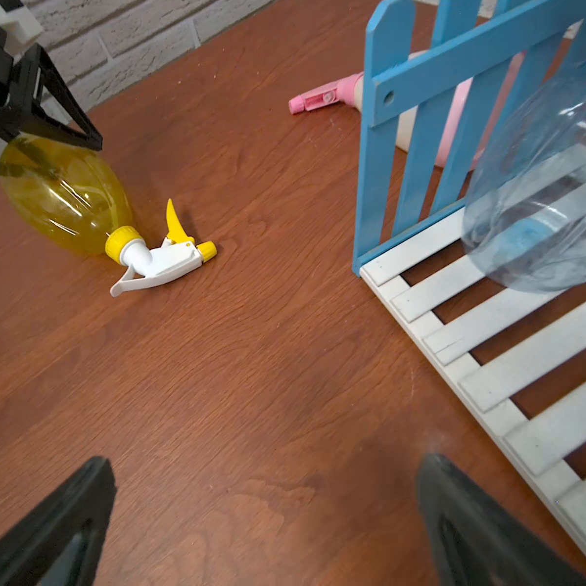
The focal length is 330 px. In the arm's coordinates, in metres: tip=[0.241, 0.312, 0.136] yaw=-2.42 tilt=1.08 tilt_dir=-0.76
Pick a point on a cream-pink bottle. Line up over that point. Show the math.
Cream-pink bottle: pixel (344, 91)
Going straight down, the gripper lands at: (306, 506)
Gap right in the picture ≈ 0.068 m
Gap up in the picture ≈ 0.362 m
Picture right, in the arm's axes = (cos(yaw), sin(yaw)) = (cos(-2.42), sin(-2.42)) = (-0.751, -0.661)
Picture up, in the arm's axes = (-sin(yaw), cos(yaw)) = (0.661, -0.751)
Move = gap right · picture right + gap up · picture up = 0.068 · (-0.751, -0.661) + 0.362 · (0.661, -0.751) = (0.188, -0.317) m
Goal = tip + move = (0.241, 0.312) + (0.188, -0.317) = (0.429, -0.005) m
Distance to move = √(0.188² + (-0.317)²) = 0.369 m
Already lined up (within 0.02 m)? 0.369 ≥ 0.02, so no
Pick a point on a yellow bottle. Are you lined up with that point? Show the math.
Yellow bottle: pixel (60, 185)
Going straight down, the gripper lands at: (306, 506)
Gap right in the picture ≈ -0.191 m
Gap up in the picture ≈ 0.216 m
Picture right, in the arm's axes = (cos(yaw), sin(yaw)) = (cos(-2.42), sin(-2.42)) = (-0.751, -0.661)
Picture up, in the arm's axes = (-sin(yaw), cos(yaw)) = (0.661, -0.751)
Move = gap right · picture right + gap up · picture up = -0.191 · (-0.751, -0.661) + 0.216 · (0.661, -0.751) = (0.286, -0.036) m
Goal = tip + move = (0.241, 0.312) + (0.286, -0.036) = (0.527, 0.276) m
Distance to move = √(0.286² + (-0.036)²) = 0.288 m
Lined up (within 0.02 m)? 0.288 ≥ 0.02, so no
